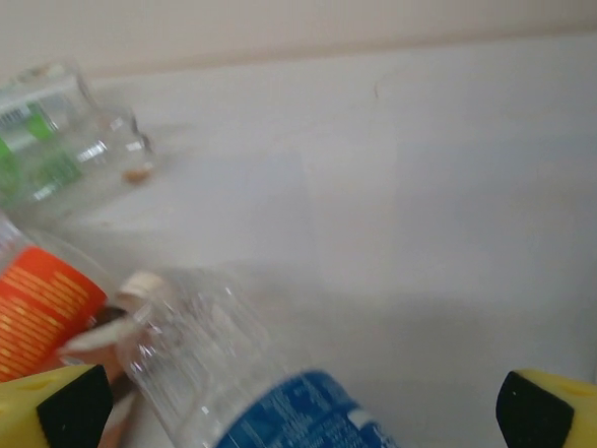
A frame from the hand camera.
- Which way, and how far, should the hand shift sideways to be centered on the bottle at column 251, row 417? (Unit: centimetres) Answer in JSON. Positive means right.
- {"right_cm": -1.7}
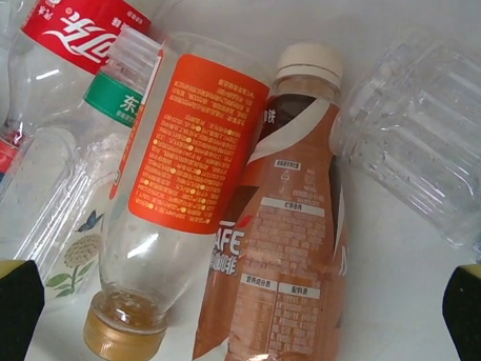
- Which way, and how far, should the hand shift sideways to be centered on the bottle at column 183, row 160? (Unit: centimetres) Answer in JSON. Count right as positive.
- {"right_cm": -2.6}
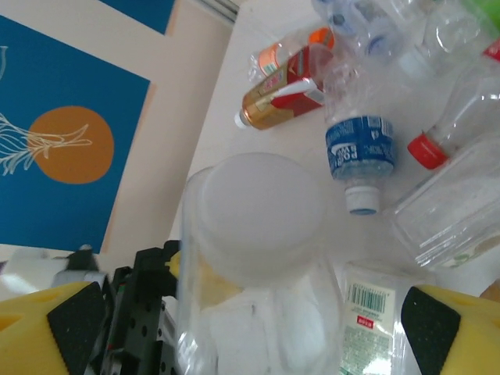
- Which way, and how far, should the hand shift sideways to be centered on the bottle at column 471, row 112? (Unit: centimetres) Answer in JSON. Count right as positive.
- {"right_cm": 16.7}
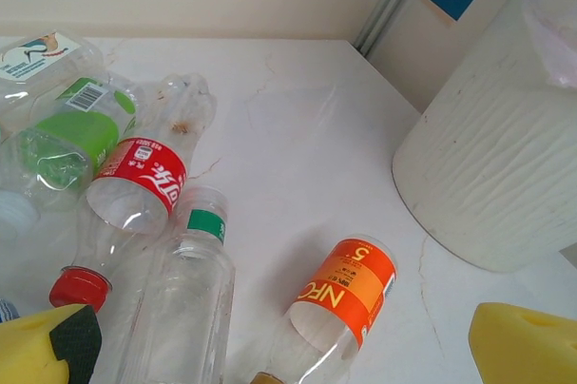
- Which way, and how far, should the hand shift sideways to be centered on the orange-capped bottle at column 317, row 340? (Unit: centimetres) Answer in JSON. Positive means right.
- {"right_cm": 2.5}
